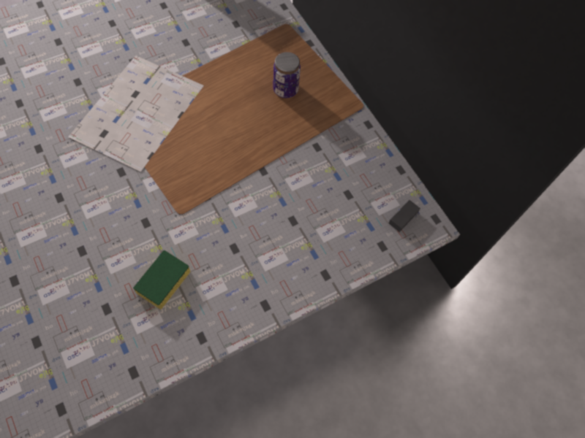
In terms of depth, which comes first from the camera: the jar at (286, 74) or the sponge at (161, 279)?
sponge

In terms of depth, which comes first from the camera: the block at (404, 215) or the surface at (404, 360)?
block at (404, 215)

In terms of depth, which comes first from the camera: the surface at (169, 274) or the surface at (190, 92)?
surface at (169, 274)

